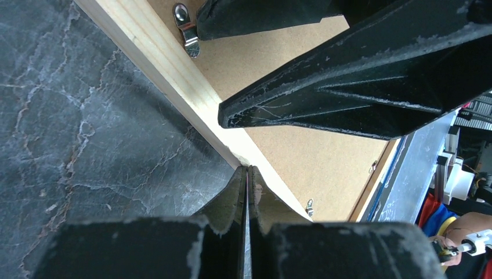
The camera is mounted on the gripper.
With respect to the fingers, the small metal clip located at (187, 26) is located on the left.
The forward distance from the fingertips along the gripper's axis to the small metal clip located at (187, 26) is 3.3 centimetres.
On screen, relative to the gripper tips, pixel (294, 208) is lower.
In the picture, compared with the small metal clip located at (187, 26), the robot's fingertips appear lower.
